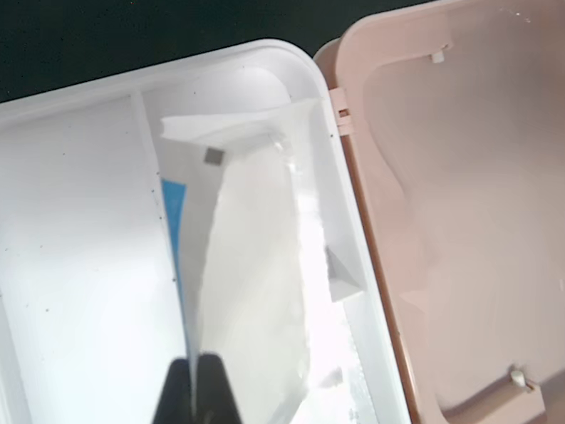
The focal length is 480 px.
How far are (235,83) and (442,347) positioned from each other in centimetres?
16.7

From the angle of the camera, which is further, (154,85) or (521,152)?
(521,152)

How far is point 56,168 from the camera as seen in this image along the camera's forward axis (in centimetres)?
18.9

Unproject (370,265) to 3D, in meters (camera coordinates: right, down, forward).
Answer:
(0.035, 0.019, 0.222)

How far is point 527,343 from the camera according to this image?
0.305 metres

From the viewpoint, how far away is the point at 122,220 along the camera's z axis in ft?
0.664

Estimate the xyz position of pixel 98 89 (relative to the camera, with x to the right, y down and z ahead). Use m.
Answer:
(-0.072, -0.045, 0.174)

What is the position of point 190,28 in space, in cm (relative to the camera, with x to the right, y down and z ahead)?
(-6.3, -11.7, 30.7)

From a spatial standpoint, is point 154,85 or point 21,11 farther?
point 21,11

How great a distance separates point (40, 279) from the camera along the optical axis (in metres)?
0.192

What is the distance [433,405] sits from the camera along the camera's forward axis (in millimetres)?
268

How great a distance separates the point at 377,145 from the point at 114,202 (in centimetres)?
13.4

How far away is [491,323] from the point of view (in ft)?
0.964

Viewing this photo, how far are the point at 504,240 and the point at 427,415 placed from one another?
99 millimetres

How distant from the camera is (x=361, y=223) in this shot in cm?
23.5

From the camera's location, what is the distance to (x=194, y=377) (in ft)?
0.302

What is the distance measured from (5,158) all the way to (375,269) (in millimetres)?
170

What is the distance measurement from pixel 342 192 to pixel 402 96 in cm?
7.5

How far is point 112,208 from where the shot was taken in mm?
200

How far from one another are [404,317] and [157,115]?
15.1cm
